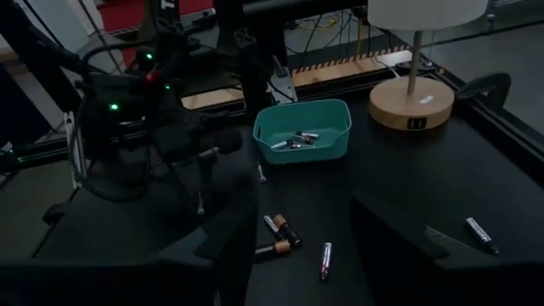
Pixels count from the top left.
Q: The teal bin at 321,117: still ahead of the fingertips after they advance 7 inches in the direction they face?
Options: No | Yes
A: Yes
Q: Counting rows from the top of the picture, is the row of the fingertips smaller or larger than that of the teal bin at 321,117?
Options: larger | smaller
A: larger
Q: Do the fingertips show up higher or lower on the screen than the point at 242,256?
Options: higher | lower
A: higher
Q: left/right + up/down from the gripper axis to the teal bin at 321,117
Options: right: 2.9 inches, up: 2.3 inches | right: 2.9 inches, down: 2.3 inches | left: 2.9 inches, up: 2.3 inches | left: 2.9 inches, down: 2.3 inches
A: right: 2.9 inches, down: 2.3 inches
